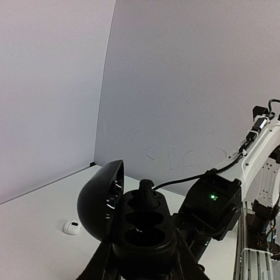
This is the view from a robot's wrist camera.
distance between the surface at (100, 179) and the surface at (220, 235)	23.9 centimeters.
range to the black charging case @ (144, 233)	7.3 centimeters.
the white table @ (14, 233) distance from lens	42.6 centimeters.
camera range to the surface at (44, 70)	61.1 centimeters.
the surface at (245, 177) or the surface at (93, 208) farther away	The surface at (245, 177).
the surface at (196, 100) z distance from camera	76.3 centimeters.
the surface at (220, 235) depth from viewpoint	25.0 centimeters.
